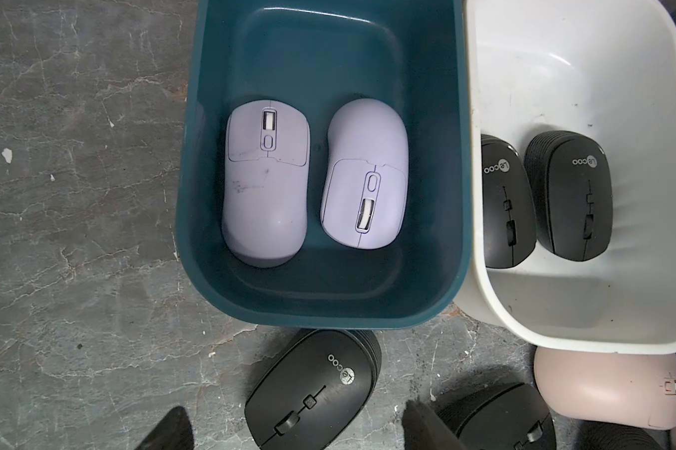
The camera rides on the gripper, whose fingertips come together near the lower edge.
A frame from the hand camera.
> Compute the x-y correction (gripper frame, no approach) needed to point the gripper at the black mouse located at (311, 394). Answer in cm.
0.8cm to the right and 8.2cm down.
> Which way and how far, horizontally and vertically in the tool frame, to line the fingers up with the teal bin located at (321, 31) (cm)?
1.8cm to the right and 10.8cm up.
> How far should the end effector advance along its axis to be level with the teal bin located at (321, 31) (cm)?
25.4cm.
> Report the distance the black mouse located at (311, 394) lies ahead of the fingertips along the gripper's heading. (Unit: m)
0.080m.
